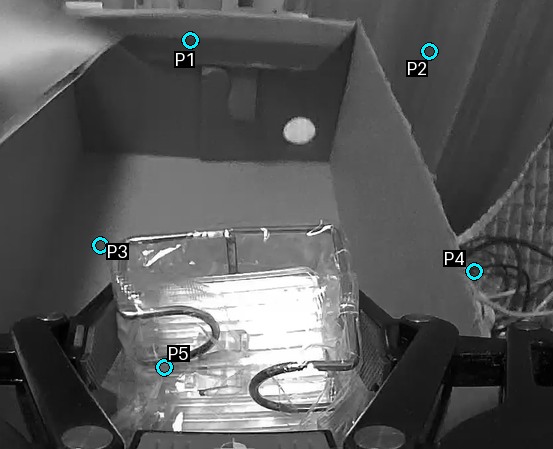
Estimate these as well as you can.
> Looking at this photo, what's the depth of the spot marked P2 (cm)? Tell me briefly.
Approximately 67 cm.
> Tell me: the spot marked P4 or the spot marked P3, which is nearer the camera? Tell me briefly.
The spot marked P3.
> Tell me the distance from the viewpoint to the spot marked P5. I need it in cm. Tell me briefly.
The spot marked P5 sits about 11 cm away.
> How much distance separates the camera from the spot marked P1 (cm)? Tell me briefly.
It's about 32 cm away.
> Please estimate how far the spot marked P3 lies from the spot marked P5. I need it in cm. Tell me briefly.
Approximately 23 cm.
